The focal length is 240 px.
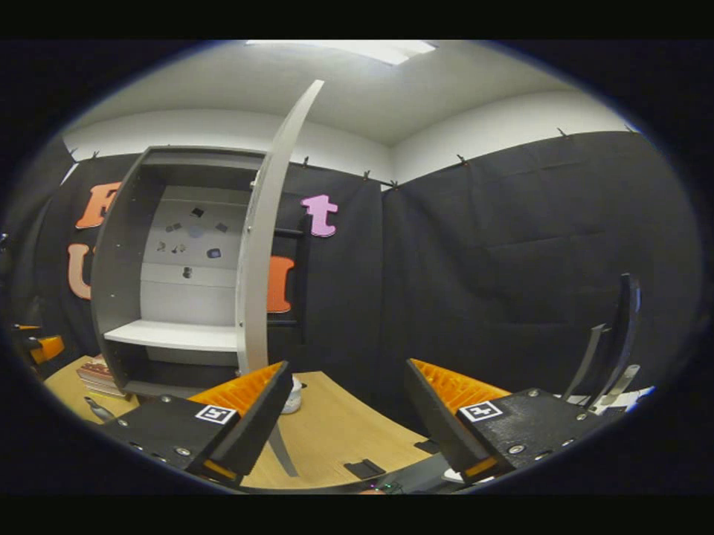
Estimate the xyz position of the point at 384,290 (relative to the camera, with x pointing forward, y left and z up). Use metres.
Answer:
(1.226, -0.143, -0.139)

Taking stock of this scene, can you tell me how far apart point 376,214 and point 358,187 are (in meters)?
0.209

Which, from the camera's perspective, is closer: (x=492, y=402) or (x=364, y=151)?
(x=492, y=402)

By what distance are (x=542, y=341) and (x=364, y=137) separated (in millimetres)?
2424

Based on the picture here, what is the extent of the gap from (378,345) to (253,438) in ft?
3.880

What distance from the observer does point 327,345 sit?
1.044 meters

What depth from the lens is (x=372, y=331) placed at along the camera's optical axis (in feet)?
3.819

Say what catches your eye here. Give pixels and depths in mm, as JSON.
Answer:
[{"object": "door", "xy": [262, 245], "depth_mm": 150}]

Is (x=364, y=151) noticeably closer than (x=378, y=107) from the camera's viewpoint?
No

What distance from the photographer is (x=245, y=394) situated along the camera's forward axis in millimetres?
92

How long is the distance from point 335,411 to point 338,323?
1.714ft

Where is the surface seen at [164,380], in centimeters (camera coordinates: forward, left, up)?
(50.1, 63.5, -42.3)

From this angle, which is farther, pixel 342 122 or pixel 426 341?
pixel 342 122

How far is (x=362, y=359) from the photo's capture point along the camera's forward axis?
1.110m

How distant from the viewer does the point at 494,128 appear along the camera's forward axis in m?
1.113

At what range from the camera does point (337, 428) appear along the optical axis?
50.6cm

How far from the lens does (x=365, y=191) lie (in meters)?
1.302

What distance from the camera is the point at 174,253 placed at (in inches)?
24.23
